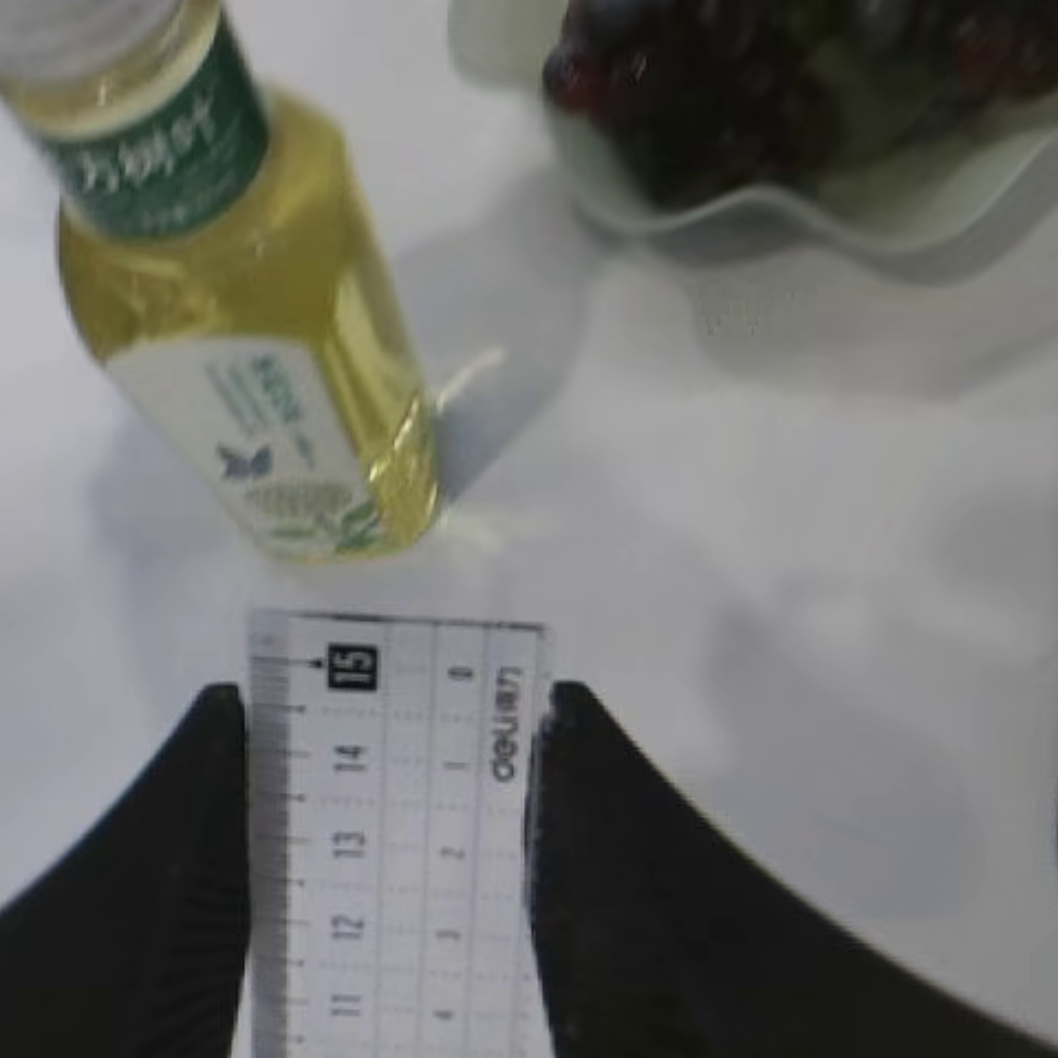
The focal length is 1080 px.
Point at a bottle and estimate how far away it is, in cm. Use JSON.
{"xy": [243, 355], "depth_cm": 21.7}
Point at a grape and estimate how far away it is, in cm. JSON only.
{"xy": [748, 76], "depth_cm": 30.1}
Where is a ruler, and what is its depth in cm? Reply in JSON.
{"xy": [395, 838], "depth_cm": 11.1}
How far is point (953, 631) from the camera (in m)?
0.285
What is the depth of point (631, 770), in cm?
9.6
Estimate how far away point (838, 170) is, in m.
0.334
